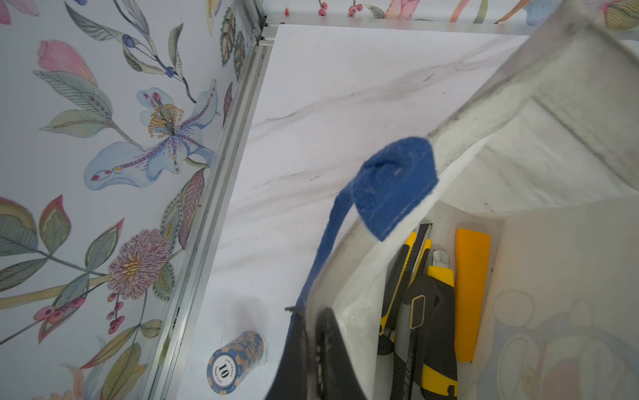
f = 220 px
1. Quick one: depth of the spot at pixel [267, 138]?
approximately 35.7 cm
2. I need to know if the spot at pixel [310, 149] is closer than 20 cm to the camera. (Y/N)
N
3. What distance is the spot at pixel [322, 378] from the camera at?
approximately 7.0 cm
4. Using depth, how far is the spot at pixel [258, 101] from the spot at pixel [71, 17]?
approximately 21.3 cm
